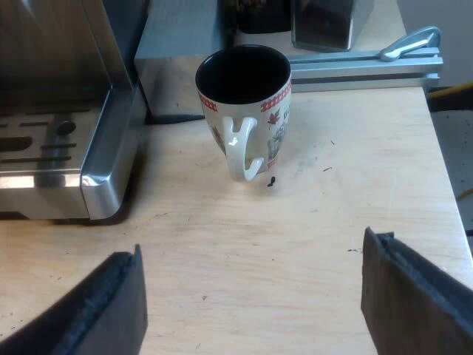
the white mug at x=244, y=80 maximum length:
11.7 centimeters.
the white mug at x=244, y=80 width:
7.4 centimeters.
